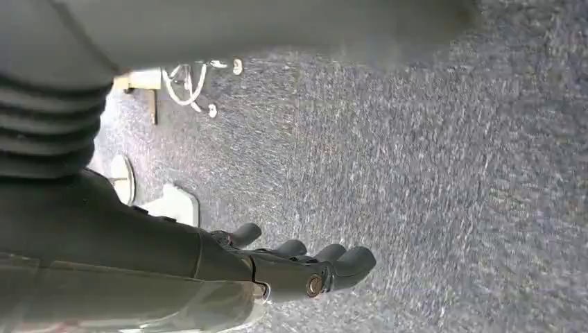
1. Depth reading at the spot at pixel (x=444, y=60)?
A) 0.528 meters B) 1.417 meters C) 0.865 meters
A
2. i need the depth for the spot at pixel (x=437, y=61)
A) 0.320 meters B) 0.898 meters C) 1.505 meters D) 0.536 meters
D
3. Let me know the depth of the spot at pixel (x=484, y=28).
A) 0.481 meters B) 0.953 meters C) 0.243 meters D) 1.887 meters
A
